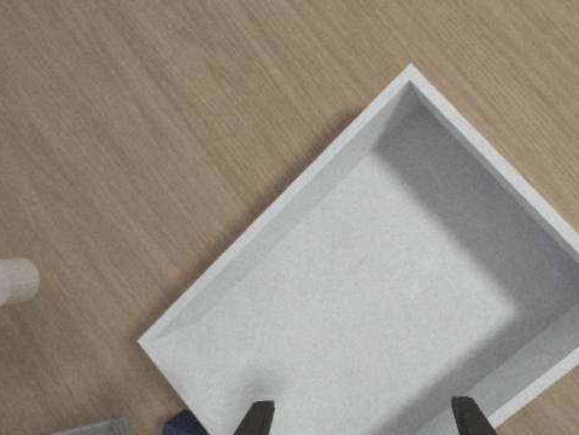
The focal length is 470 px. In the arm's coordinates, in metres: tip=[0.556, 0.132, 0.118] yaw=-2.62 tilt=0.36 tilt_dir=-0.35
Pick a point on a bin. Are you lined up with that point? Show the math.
Bin: pixel (392, 288)
Going straight down, the gripper lands at: (414, 307)
Offset right in the image ≈ -0.014 m
Offset up in the image ≈ 0.012 m
Image right, in the arm's axes = (cos(yaw), sin(yaw)) = (cos(-2.62), sin(-2.62)) = (-0.867, -0.498)
Image up, in the arm's axes = (-sin(yaw), cos(yaw)) = (0.498, -0.867)
Move = offset right × image right + offset up × image up = -0.014 × (-0.867, -0.498) + 0.012 × (0.498, -0.867) = (0.018, -0.003) m
Target = tip + move = (0.556, 0.132) + (0.018, -0.003) = (0.574, 0.129) m
Length of the move = √(0.018² + (-0.003)²) = 0.018 m
Lined up (within 0.02 m)? 0.018 < 0.02, so yes
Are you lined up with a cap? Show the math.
Cap: pixel (6, 282)
Going straight down, the gripper lands at: (414, 307)
Offset right in the image ≈ -0.302 m
Offset up in the image ≈ 0.013 m
Image right, in the arm's axes = (cos(yaw), sin(yaw)) = (cos(-2.62), sin(-2.62)) = (-0.867, -0.498)
Image up, in the arm's axes = (-sin(yaw), cos(yaw)) = (0.498, -0.867)
Move = offset right × image right + offset up × image up = -0.302 × (-0.867, -0.498) + 0.013 × (0.498, -0.867) = (0.268, 0.139) m
Target = tip + move = (0.556, 0.132) + (0.268, 0.139) = (0.824, 0.271) m
Length of the move = √(0.268² + 0.139²) = 0.302 m
Lined up (within 0.02 m)? 0.302 ≥ 0.02, so no
